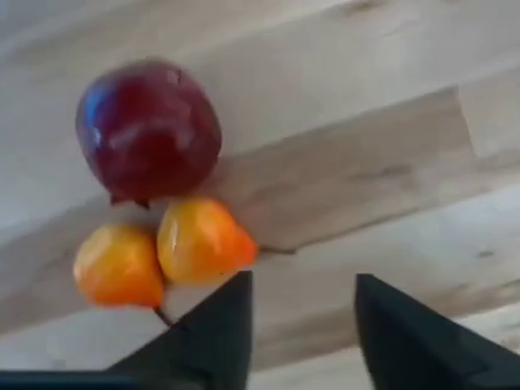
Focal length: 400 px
Are the fingers to the right of the small orange fruit at (x=119, y=277)? Answer yes or no. -> yes
If the small orange fruit at (x=119, y=277) were slid to the dark red fruit at (x=149, y=133), which way would it move in the image, down or up? -> up
From the camera's view, does the gripper sit left or right of the dark red fruit at (x=149, y=133)? -> right
